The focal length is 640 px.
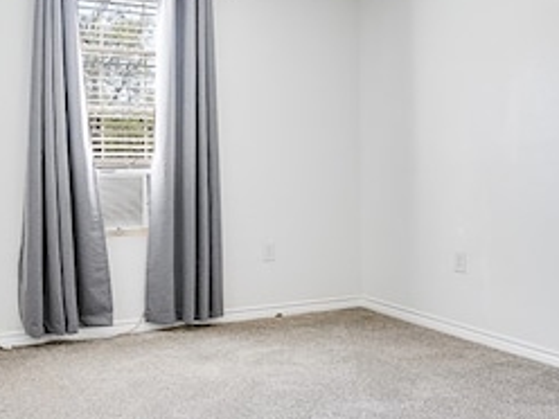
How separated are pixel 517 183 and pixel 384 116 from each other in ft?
3.72

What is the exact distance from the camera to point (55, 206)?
3.41m

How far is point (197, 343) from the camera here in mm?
3610

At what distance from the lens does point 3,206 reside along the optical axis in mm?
3393

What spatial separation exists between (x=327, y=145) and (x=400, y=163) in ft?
1.71

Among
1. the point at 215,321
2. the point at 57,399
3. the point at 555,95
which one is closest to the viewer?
the point at 57,399

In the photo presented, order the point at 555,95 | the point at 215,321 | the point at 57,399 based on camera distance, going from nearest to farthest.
the point at 57,399 → the point at 555,95 → the point at 215,321

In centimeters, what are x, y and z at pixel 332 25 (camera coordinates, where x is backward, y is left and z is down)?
(-445, -36, -130)

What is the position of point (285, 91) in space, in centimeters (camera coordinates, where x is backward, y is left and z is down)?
(-429, -2, -81)

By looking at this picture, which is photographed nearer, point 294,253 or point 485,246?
point 485,246

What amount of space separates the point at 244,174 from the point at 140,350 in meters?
1.33

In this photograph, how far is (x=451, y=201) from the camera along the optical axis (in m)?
3.91

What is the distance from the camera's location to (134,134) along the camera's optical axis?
12.7ft

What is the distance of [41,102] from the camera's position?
11.1 ft

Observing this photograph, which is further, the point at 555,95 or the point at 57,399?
the point at 555,95

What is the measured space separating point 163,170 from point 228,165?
49 centimetres

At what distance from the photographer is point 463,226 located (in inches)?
151

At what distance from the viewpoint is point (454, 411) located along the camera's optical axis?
8.77 ft

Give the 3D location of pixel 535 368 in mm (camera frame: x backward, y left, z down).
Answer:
(-3271, -1207, 747)

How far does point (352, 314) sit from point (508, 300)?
110 cm

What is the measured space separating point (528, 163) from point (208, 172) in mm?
1787

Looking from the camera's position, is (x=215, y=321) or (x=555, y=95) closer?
(x=555, y=95)

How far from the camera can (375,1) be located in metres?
4.40
